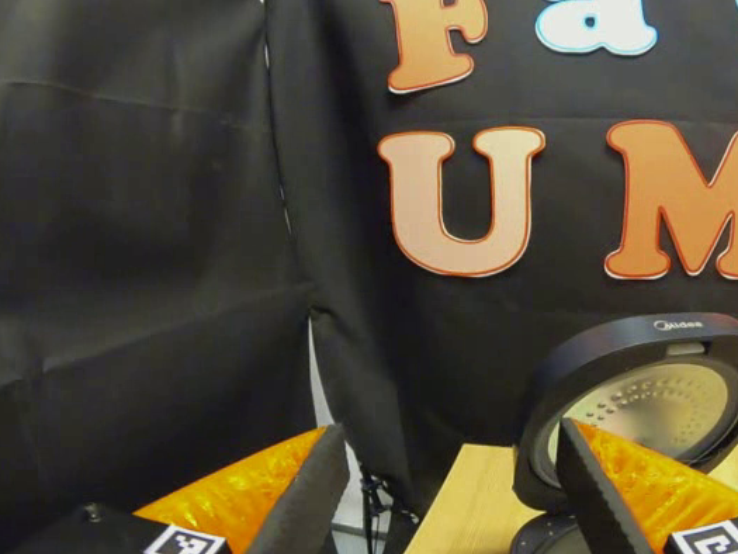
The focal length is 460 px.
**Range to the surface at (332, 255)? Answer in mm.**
About 998mm.

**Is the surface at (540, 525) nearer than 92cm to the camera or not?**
Yes.

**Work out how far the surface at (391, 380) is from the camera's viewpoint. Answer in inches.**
About 42.4in.

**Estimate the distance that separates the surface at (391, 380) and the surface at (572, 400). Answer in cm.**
About 80.4cm.

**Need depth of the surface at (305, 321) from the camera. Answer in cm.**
About 103.9cm.

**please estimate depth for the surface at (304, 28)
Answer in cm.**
About 92.4cm.

